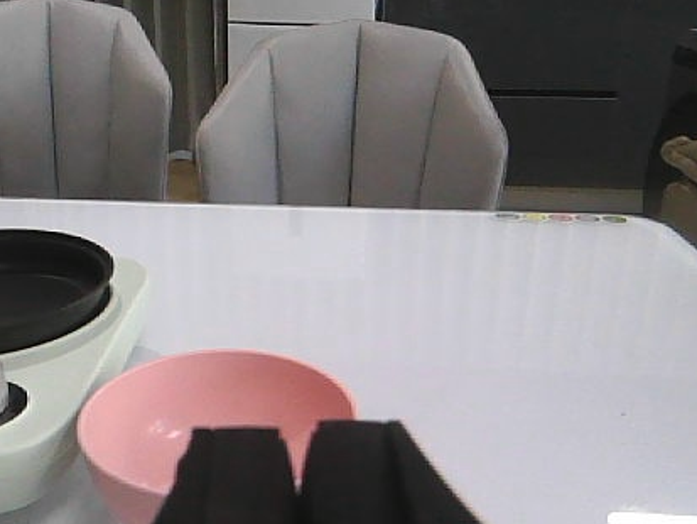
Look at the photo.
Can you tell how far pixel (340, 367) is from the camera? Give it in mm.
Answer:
572 millimetres
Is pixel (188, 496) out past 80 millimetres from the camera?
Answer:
yes
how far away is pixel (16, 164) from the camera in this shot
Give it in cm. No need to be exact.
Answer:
174 centimetres
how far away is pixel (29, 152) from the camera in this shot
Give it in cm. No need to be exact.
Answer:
176 centimetres
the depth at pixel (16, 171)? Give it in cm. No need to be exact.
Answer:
175 centimetres
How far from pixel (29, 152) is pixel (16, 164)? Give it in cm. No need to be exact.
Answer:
4 centimetres
